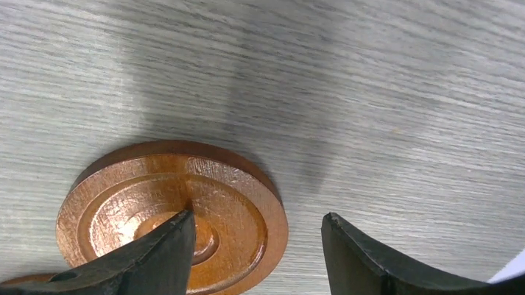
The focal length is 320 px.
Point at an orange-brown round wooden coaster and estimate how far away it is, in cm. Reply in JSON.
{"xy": [160, 177], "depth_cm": 13.3}
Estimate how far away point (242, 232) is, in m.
0.158
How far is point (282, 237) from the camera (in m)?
0.164
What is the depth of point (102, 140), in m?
0.128
